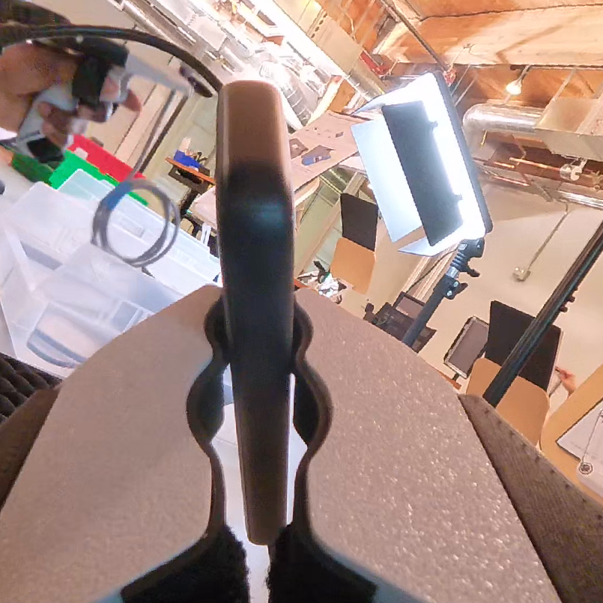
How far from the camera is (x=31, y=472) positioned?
0.077m

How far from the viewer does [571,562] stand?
7.1 cm

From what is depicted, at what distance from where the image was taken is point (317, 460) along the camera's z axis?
0.268 ft

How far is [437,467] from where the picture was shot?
83mm

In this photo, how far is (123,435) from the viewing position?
0.084m

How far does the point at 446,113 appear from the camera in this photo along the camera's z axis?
3.187ft

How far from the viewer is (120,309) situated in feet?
1.478

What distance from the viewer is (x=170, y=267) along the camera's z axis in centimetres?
62.4
